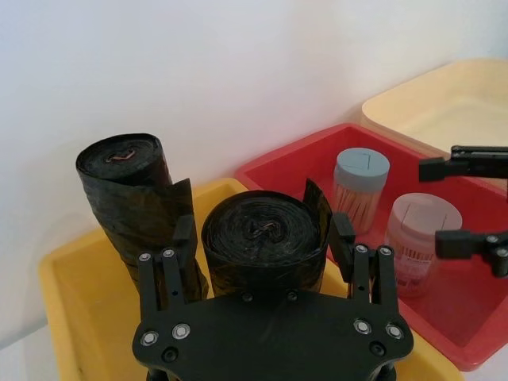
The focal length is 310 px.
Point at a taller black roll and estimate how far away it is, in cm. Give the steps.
Location: (136, 204)
Edges: (100, 223), (171, 182)
Span in pixels = sqrt((171 - 100)^2 + (223 - 182)^2) = 82 px
True span ≈ 4.7 cm
Depth = focal length * true span / span in pixels = 310 * 4.7 / 82 = 17.8 cm
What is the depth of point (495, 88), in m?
0.536
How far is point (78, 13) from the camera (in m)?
0.189
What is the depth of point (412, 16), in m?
0.425
